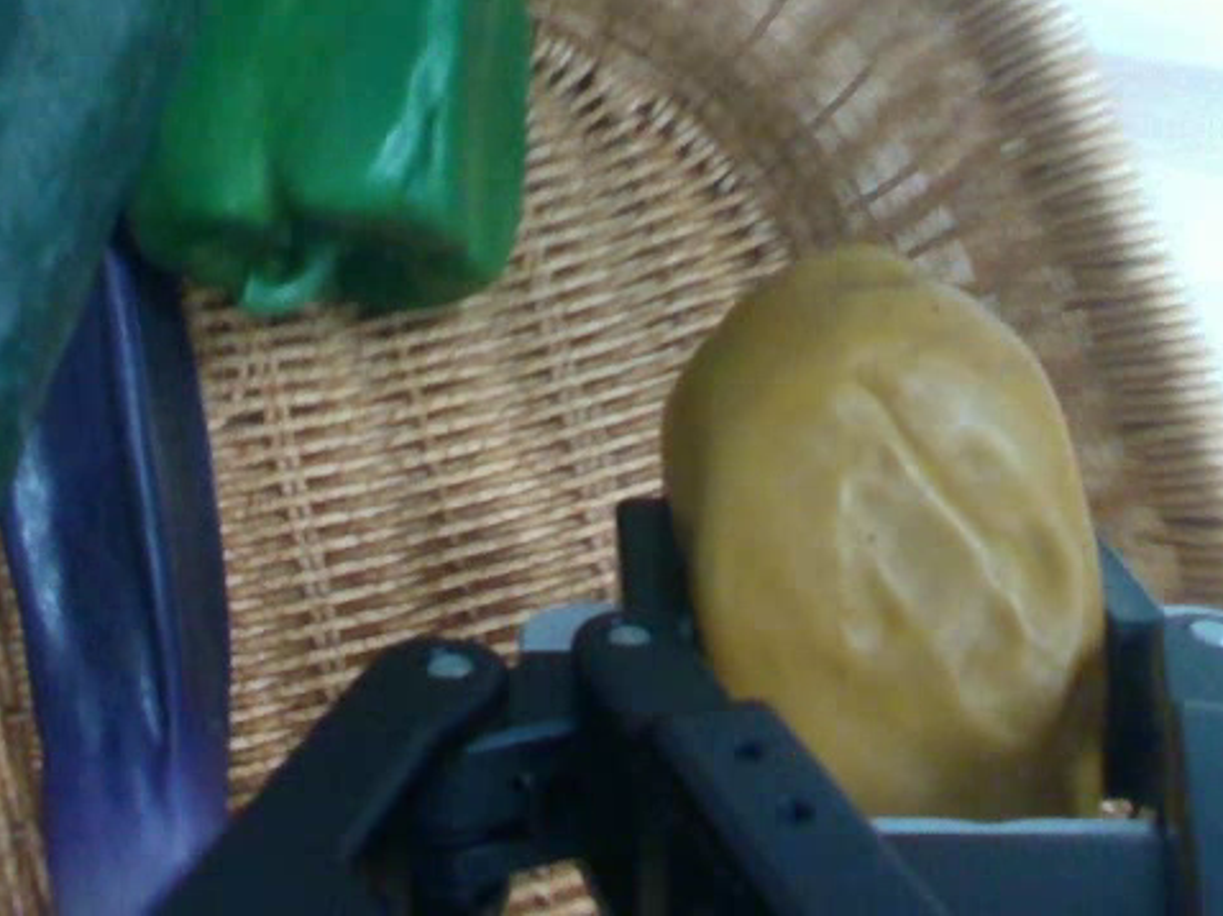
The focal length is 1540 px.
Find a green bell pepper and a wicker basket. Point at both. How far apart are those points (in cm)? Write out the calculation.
Green bell pepper: pixel (339, 75), depth ≈ 27.1 cm
Wicker basket: pixel (899, 75), depth ≈ 29.6 cm
Difference in the image plane ≈ 10.3 cm
Depth difference = 29.6 - 27.1 = 2.5 cm
Straight-line distance = √(difference in the image plane² + depth difference²) = √(10.3² + 2.5²) = 10.6 cm
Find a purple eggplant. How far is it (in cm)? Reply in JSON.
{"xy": [121, 635], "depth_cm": 28.4}
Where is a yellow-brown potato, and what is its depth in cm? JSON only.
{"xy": [891, 518], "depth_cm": 14.5}
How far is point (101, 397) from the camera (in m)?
0.291
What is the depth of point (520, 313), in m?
0.321
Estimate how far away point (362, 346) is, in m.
0.319
